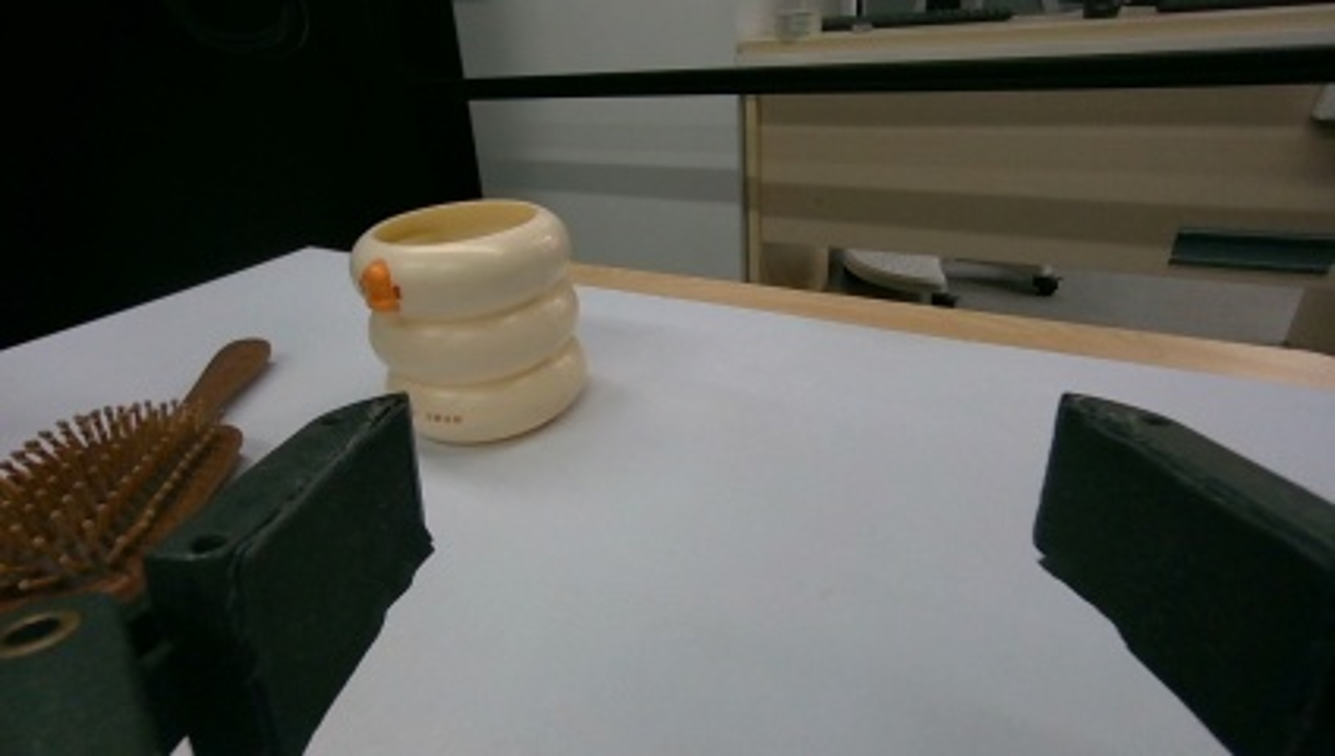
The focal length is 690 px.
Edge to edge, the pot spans 10 centimeters.
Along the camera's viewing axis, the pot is 30 centimeters out.
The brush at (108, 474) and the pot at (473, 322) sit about 16 centimeters from each other.
